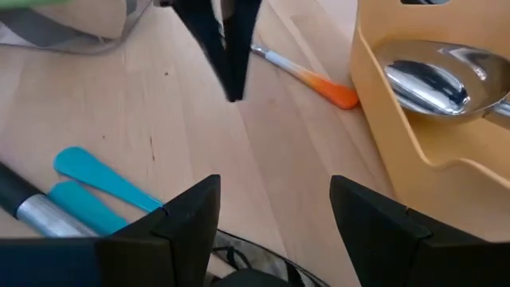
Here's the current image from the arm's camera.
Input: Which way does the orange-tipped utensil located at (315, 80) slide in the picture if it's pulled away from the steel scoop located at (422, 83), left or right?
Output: Left
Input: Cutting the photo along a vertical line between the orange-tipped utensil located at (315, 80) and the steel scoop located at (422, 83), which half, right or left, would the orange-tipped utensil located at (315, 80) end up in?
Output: Left
